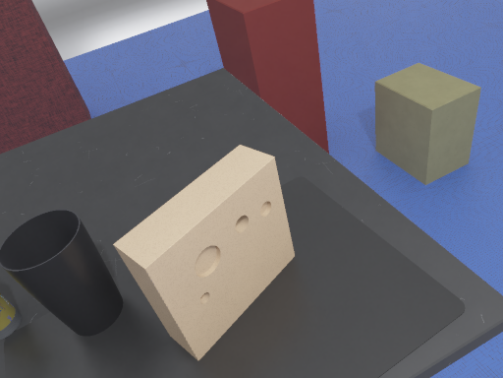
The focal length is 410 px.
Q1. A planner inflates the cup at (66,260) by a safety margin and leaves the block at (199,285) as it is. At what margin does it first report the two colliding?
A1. 7.4 cm

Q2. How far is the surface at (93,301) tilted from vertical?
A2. 5 degrees

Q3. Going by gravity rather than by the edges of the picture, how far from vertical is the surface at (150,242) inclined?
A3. 90 degrees

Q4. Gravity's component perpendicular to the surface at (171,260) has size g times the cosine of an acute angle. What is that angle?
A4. 90 degrees

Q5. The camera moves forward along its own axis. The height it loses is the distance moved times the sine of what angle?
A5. 39 degrees

